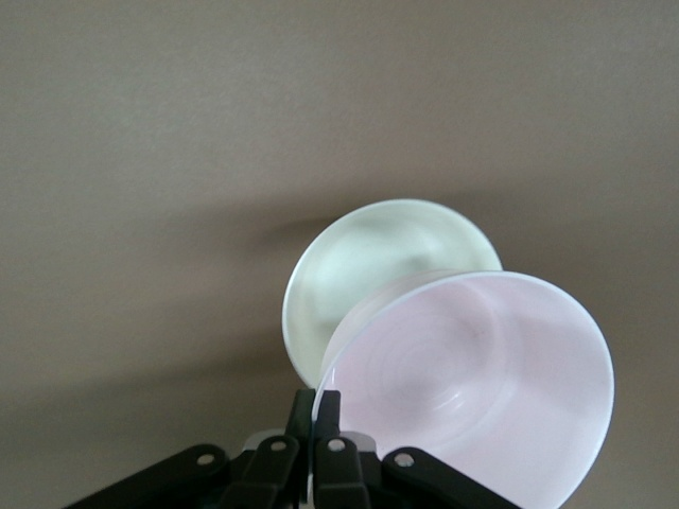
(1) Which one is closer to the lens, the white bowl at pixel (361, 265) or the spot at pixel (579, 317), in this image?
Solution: The spot at pixel (579, 317).
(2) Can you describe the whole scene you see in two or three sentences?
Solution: A black gripper reaches in from the bottom of the view and pinches the rim of a pale pinkish-white, cup-like container. Behind and partly hidden by it is a second round container, whitish with a slight green tint. Both are seen against a plain grey-brown surface with soft shadows to the left.
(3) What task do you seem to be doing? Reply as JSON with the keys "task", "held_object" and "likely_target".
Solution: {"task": "possibly stacking one container into another, or lifting it away", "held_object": "pale pinkish-white cup-like container", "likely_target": "greenish-white round container"}
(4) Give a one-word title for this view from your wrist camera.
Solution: Stacking
